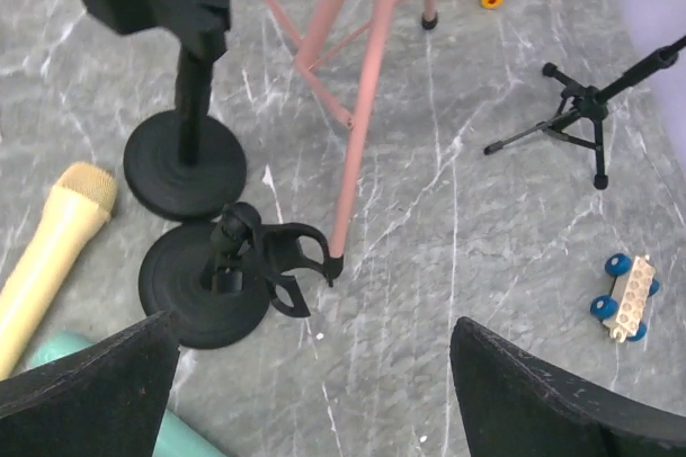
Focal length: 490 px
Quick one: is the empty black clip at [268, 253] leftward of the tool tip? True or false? True
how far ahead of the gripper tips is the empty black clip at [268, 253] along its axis 9.3 cm
